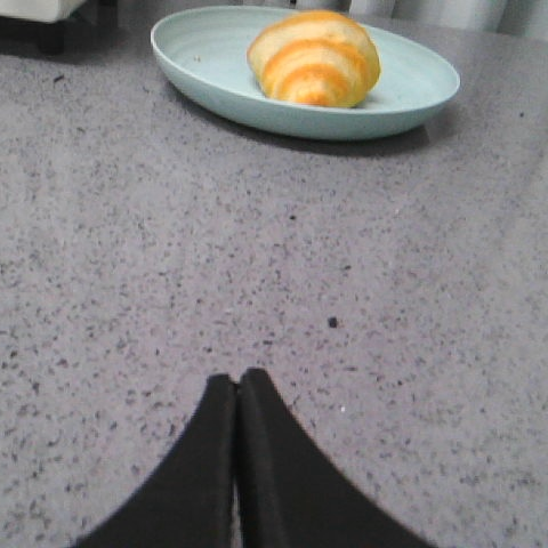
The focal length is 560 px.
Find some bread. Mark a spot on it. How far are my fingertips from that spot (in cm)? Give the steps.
Where the fingertips would meet: pixel (245, 413), depth ≈ 11.7 cm
Bread: pixel (316, 59), depth ≈ 32.4 cm
Ahead = object depth - fingertip depth = 32.4 - 11.7 = 20.7 cm
Right of the fingertips ≈ 4.2 cm
Down from the fingertips ≈ -14.9 cm
Straight-line distance = √(ahead² + right² + down²) = √(20.7² + 4.2² + (-14.9)²) = 25.8 cm
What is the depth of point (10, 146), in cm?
27.5
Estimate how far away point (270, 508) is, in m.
0.068
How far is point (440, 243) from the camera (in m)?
0.253
